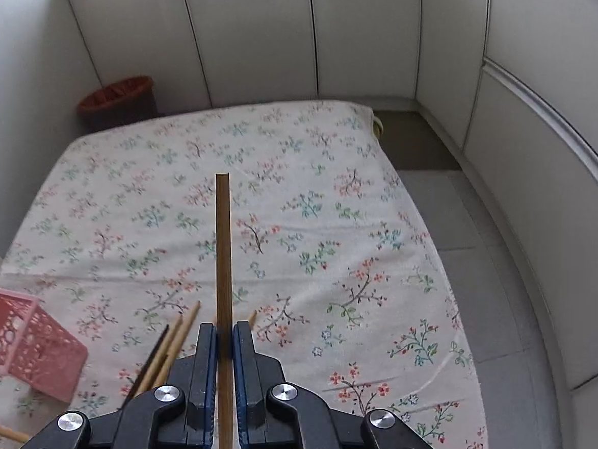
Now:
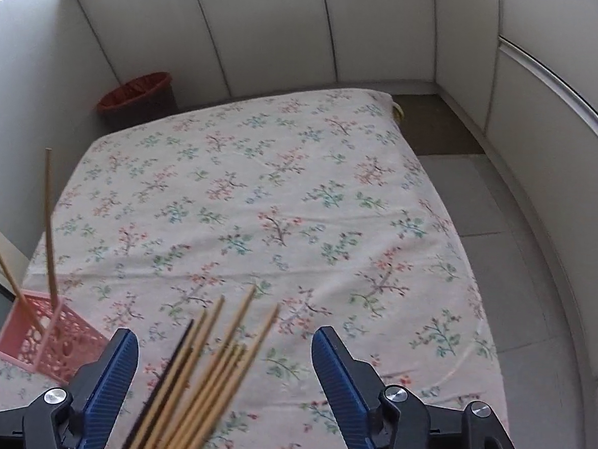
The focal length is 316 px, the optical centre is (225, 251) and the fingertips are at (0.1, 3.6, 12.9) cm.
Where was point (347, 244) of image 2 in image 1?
[325, 254]
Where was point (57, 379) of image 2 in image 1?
[28, 382]
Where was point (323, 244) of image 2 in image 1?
[301, 253]
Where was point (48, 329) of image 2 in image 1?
[20, 330]
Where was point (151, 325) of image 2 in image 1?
[125, 329]
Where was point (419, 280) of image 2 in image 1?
[397, 291]
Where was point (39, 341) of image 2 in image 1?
[10, 342]
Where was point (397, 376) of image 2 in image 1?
[375, 384]
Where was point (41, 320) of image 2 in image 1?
[13, 320]
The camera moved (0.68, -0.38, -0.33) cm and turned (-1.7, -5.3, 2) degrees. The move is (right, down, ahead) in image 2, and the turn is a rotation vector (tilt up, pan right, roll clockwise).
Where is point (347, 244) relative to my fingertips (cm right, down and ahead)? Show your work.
Same point in image 1: (325, 254)
Lens distortion: too large to triangulate
Depth by eye ~ 32.0 cm
Right of the camera ~ 13.0 cm
Down from the camera ~ -0.8 cm
From the fingertips = (right, down, depth) - fingertips = (13.0, -0.8, 32.0) - (0.1, 3.6, 12.9) = (12.9, -4.4, 19.1) cm
Between the fingers? no
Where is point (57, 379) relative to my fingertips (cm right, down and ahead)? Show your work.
Same point in image 1: (28, 382)
Lens distortion: too large to triangulate
Depth by eye ~ 23.9 cm
Right of the camera ~ -15.2 cm
Down from the camera ~ 11.6 cm
From the fingertips = (right, down, depth) - fingertips = (-15.2, 11.6, 23.9) - (0.1, 3.6, 12.9) = (-15.3, 8.0, 11.0) cm
Between the fingers? no
